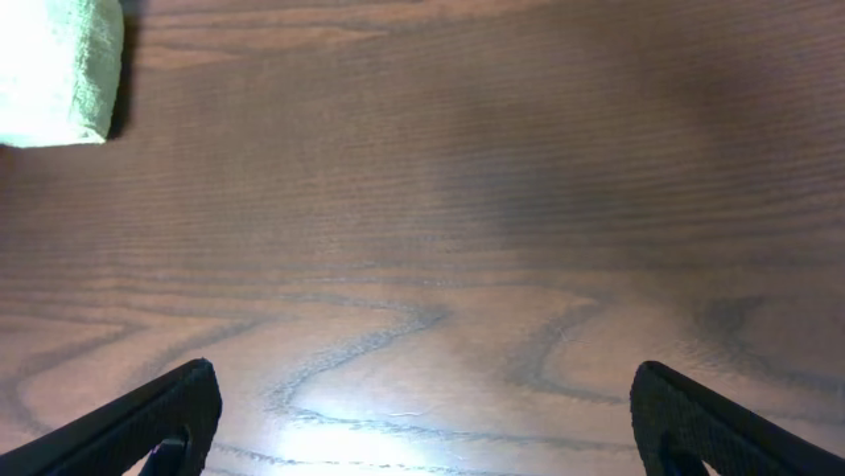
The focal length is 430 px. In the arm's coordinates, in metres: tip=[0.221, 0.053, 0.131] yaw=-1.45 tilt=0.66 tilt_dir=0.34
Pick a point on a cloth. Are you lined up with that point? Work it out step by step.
Cloth: at (54, 66)
Where the gripper would land if it went straight down: (463, 356)
Error right in the picture ≈ -0.250 m
Error up in the picture ≈ 0.174 m
Picture right, in the arm's axes = (cos(yaw), sin(yaw)) = (cos(-1.45), sin(-1.45)) = (0.121, -0.993)
Picture up, in the arm's axes = (-sin(yaw), cos(yaw)) = (0.993, 0.121)
Move = error right * picture right + error up * picture up = -0.250 * (0.121, -0.993) + 0.174 * (0.993, 0.121) = (0.143, 0.269) m
Target = tip + move = (0.221, 0.053) + (0.143, 0.269) = (0.364, 0.322) m
Length of the move = sqrt(0.143^2 + 0.269^2) = 0.305 m
Lined up (within 0.02 m)? 0.305 >= 0.02, so no
